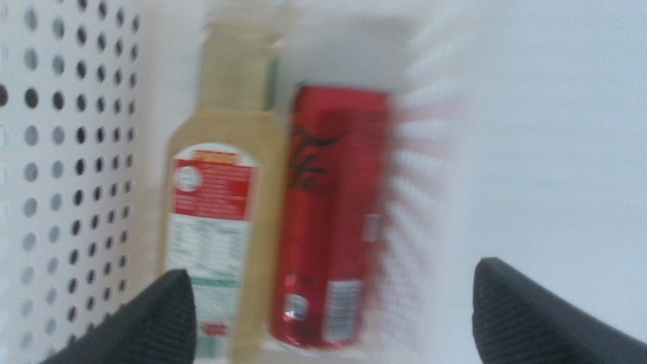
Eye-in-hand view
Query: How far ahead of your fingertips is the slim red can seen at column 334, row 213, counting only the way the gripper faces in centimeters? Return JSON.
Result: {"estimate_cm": 12.1}
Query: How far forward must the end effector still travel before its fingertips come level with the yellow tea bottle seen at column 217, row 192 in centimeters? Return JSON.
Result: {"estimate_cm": 10.3}
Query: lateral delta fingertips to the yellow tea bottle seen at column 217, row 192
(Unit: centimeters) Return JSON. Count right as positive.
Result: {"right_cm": -5.5}
